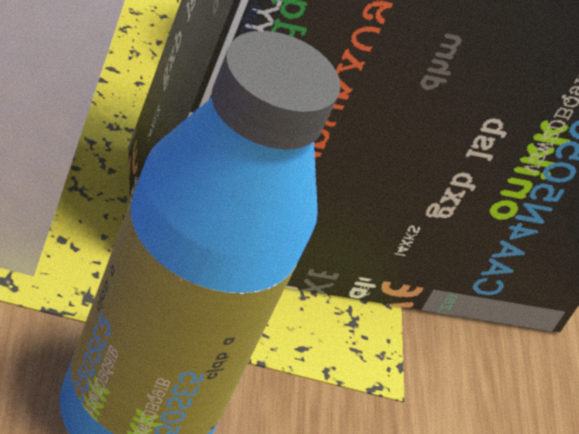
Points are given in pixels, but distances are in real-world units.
Point [468, 14] and point [55, 51] are one hundred twenty-one millimetres apart.
Point [355, 264] and the bottle at pixel [204, 248] are one hundred forty-one millimetres apart.
Point [128, 179] and point [333, 116] are one hundred millimetres apart.
Point [97, 388] and point [341, 373] are one hundred two millimetres apart.
The bottle at pixel [204, 248] appears at a camera distance of three hundred ninety-six millimetres.
The distance between the lens and point [355, 264] is five hundred thirty millimetres.
The scene depth at point [97, 388] is four hundred forty-four millimetres.
